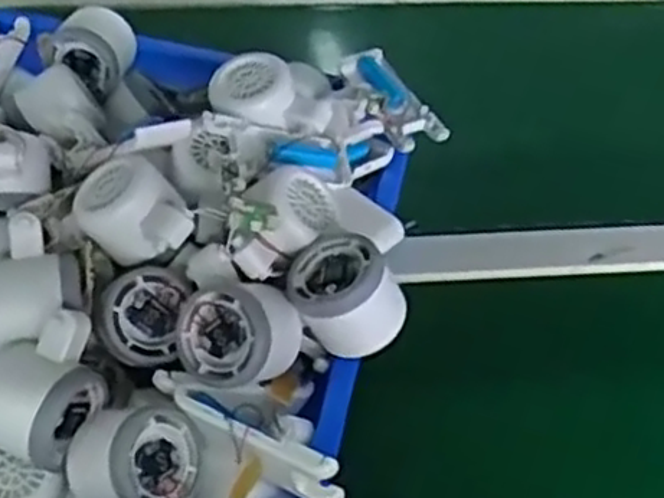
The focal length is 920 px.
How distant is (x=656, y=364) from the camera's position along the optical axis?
2.486 feet

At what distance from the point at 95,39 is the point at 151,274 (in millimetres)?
231

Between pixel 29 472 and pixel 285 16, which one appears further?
pixel 285 16

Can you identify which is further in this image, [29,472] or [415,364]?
[415,364]

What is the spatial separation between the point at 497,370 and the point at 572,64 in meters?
0.326

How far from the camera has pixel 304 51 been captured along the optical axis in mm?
896

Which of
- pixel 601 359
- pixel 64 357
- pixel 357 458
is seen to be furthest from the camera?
pixel 357 458

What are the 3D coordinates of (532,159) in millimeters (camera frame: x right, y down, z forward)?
(198, -89, 918)

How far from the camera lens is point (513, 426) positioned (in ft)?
2.684

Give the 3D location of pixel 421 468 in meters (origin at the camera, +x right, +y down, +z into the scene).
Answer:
(0.082, 0.201, 0.845)

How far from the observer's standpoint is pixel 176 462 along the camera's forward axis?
49.6cm

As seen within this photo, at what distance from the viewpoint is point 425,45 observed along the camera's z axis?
36.23 inches

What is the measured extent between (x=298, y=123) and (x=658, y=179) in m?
0.445

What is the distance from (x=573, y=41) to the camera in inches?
36.97

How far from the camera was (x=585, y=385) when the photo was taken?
79.1 centimetres

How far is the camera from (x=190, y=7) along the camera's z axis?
87.7 centimetres

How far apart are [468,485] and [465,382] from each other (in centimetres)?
9.3

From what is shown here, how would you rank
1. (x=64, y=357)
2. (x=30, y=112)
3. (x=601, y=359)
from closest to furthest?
(x=64, y=357) < (x=30, y=112) < (x=601, y=359)

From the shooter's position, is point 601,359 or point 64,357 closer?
point 64,357

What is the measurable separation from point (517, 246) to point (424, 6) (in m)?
0.317

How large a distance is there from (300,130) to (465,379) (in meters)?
0.345

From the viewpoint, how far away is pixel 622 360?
2.545ft

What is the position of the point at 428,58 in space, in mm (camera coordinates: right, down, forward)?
(96, -190, 917)
